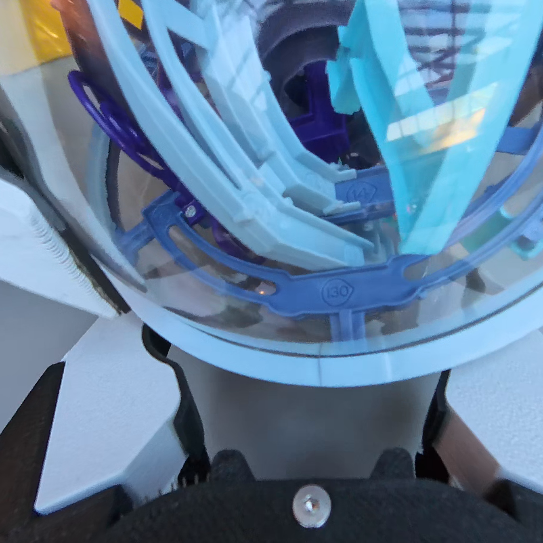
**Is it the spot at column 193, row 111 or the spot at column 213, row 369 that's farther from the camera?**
The spot at column 213, row 369.

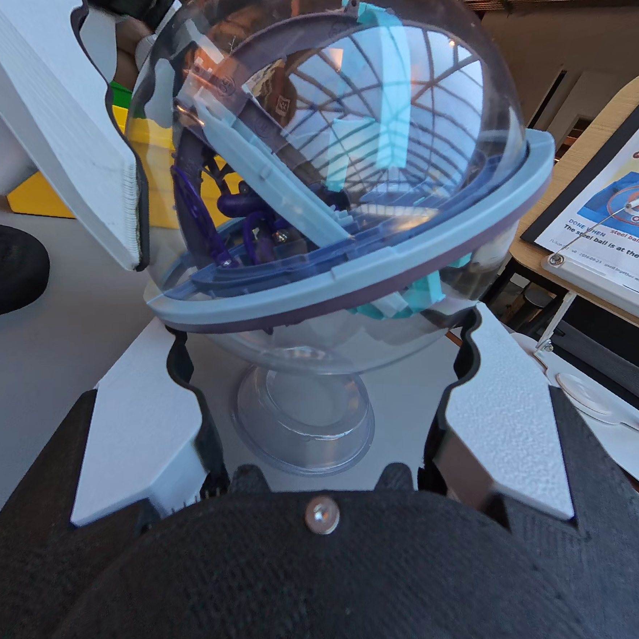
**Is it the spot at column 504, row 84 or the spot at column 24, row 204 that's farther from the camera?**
The spot at column 24, row 204.

